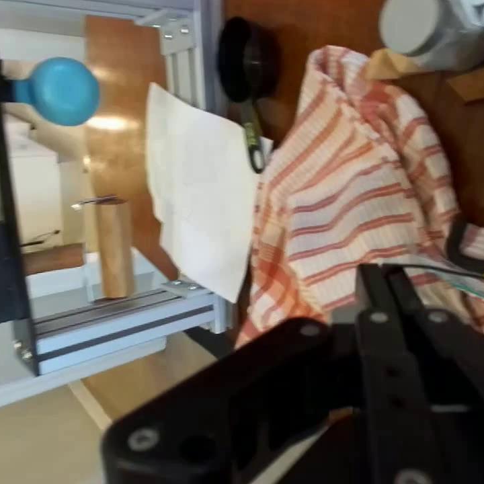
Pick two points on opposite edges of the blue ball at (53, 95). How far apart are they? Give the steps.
Real span ~ 6.9 cm
Opposite edges: (42, 117), (73, 59)
Span in the image = sqrt((73 - 42)**2 + (117 - 59)**2) = 66 px
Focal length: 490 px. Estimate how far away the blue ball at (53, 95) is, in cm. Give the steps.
Depth = focal length * real span / span in the image = 490 * 6.9 / 66 = 51.2 cm
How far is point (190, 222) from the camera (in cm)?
66.3
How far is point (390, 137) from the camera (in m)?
0.442
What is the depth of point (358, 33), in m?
0.471
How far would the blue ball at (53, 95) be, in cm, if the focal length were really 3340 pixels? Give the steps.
Depth = focal length * real span / span in the image = 3340 * 6.9 / 66 = 349.2 cm
